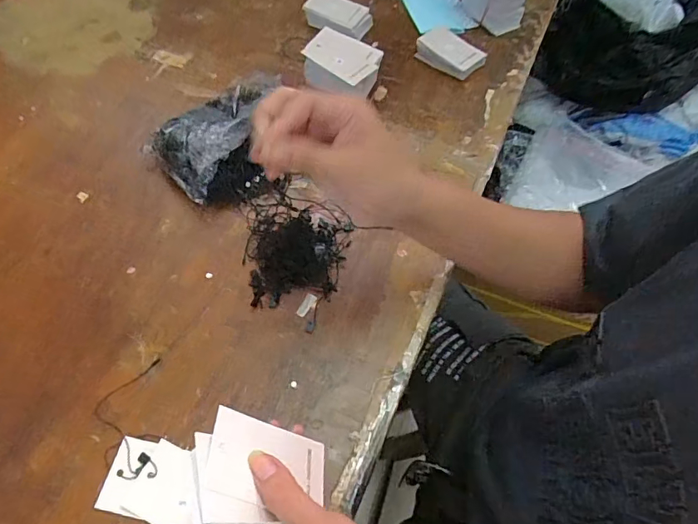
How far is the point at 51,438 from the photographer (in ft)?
1.153

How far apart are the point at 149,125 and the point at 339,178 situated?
0.336 m

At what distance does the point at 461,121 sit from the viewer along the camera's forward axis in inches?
22.79

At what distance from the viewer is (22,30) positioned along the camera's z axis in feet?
1.962

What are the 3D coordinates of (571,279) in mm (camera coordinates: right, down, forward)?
(186, 14, 397)

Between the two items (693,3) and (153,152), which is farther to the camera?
(693,3)

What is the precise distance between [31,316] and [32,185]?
0.518ft

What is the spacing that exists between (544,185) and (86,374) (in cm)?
94.3

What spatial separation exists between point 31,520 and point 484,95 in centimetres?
63.7

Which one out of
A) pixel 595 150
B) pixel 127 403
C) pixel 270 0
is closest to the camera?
pixel 127 403

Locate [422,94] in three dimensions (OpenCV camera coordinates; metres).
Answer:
(0.092, -0.214, 0.594)

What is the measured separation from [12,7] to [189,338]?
1.858 ft

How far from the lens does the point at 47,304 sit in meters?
0.410

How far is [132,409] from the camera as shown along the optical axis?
0.367 metres

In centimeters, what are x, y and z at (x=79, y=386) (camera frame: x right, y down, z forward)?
(-22.3, 10.2, 37.4)

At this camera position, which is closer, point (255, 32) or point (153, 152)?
point (153, 152)

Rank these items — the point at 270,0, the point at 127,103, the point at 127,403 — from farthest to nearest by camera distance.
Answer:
the point at 270,0, the point at 127,103, the point at 127,403

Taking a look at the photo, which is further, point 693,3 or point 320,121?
point 693,3

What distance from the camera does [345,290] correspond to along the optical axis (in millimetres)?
442

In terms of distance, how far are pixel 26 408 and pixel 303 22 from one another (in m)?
0.585

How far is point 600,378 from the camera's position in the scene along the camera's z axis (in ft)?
0.988

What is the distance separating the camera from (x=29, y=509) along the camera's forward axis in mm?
325

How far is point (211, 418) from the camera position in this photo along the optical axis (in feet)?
1.203
